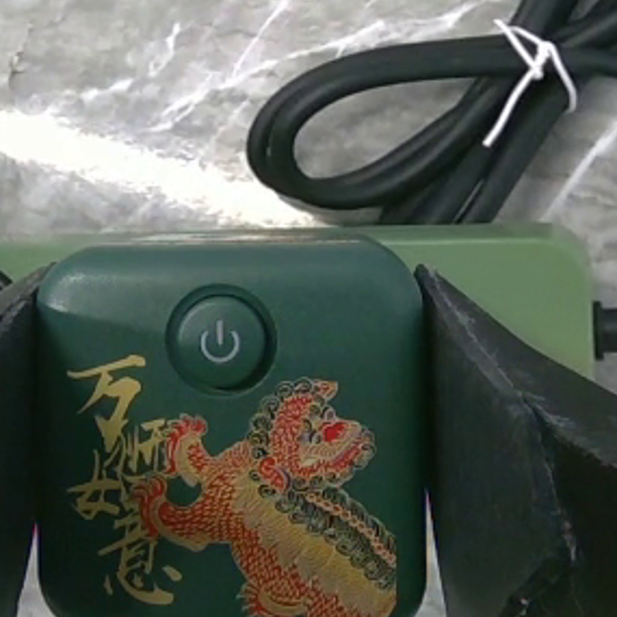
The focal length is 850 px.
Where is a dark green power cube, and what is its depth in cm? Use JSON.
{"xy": [232, 412], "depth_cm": 11.7}
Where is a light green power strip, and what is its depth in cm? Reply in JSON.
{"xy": [524, 271], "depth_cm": 18.9}
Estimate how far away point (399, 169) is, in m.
0.24
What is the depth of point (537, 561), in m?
0.08
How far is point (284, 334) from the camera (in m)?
0.12
